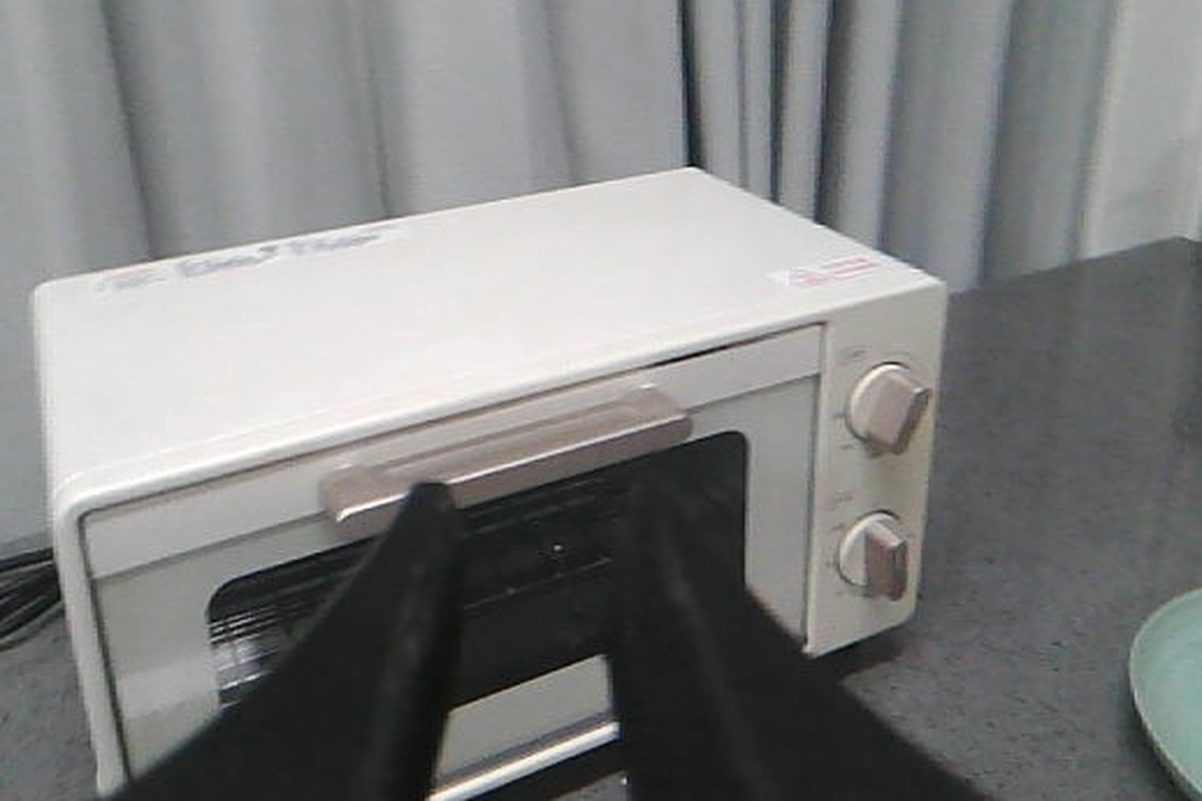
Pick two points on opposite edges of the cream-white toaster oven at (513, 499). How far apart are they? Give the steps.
Actual size ≈ 26.5 cm
Opposite edges: (463, 210), (558, 758)
Apparent size = √((558 − 463)² + (758 − 210)²) = 556 px
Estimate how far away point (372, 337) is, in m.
0.461
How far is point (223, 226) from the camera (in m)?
0.724
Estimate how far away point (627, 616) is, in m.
0.098
